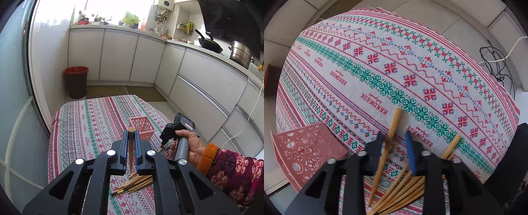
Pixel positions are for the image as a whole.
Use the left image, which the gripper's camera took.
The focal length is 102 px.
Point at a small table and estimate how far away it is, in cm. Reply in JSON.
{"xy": [69, 132], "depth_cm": 36.4}
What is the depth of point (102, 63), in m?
1.080
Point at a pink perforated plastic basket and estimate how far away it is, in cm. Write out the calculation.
Position in the image: (143, 127)
Edge pixels: (134, 117), (151, 136)
Span in the image = √((151 - 134)² + (136 - 117)²) = 25 px
Physical span ≈ 9.2 cm
Depth = focal length × physical span / span in the image = 102 × 9.2 / 25 = 37.5 cm
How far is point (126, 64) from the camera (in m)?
1.192
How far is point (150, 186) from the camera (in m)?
0.258
